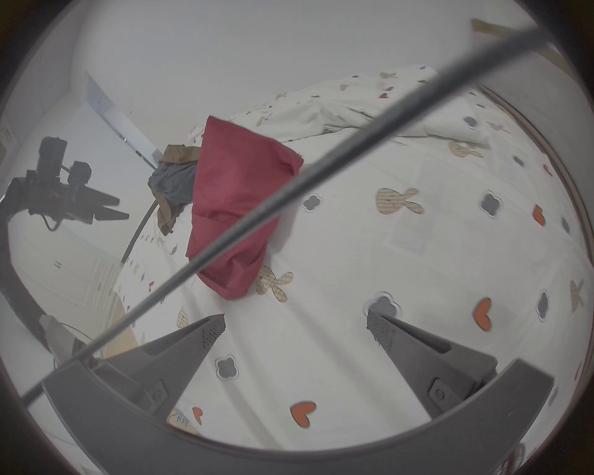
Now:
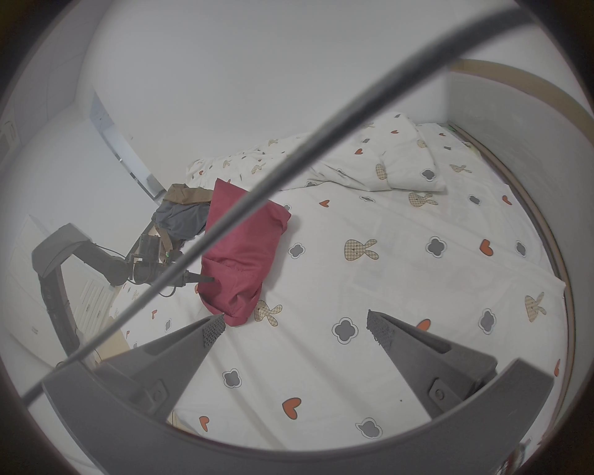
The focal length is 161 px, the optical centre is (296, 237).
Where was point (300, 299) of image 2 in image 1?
[317, 264]
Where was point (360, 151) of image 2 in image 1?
[385, 95]
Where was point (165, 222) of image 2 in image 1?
[160, 185]
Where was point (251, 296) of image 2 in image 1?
[252, 261]
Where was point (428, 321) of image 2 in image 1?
[488, 300]
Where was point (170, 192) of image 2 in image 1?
[166, 153]
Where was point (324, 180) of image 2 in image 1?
[344, 125]
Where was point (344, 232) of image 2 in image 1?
[374, 179]
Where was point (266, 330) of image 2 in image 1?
[271, 306]
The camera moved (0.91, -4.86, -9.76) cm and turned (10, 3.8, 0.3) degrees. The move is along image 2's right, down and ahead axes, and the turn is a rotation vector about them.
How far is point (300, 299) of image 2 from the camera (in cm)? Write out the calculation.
In image 1: (317, 264)
Lens distortion: small
With the camera's turn undone = (317, 264) rotated by (-10, -3.8, -0.3) degrees = (307, 294)
Shift in x = 307 - 300 = 7 px, too small to triangulate
Estimated depth ≈ 34.0 cm
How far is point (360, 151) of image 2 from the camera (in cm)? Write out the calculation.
In image 1: (385, 95)
Lens distortion: too large to triangulate
Estimated depth ≈ 55.5 cm
